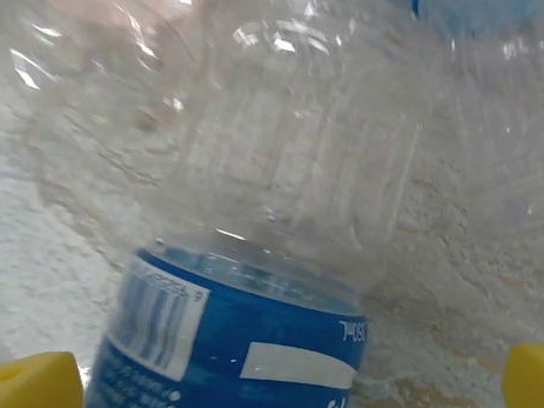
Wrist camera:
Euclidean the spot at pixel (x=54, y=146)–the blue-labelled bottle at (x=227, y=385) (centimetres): 12.1
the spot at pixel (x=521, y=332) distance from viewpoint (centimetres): 14.0
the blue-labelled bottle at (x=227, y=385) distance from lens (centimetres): 8.8
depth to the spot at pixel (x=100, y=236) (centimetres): 16.2
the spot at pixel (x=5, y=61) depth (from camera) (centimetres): 17.6
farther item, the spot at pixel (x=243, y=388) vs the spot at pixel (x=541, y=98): spot at pixel (x=541, y=98)
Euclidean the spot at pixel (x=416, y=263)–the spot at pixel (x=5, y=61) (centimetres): 16.8
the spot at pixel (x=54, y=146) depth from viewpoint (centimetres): 16.9
